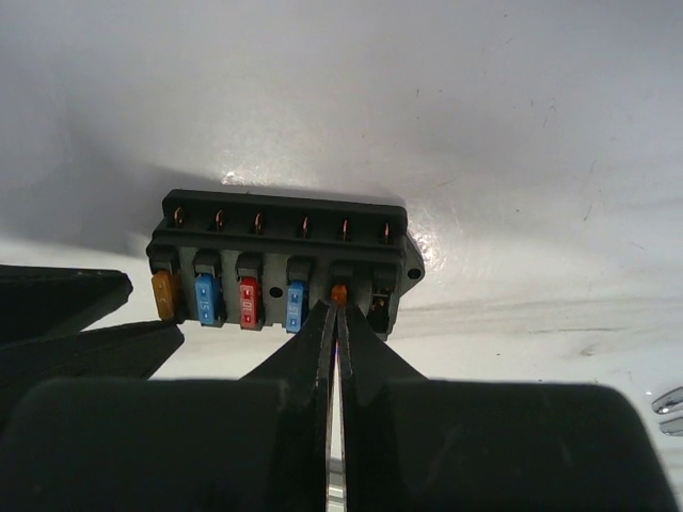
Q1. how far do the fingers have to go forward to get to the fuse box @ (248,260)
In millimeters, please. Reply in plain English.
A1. Around 13 mm forward.

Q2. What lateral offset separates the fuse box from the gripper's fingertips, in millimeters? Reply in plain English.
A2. Close to 28 mm left.

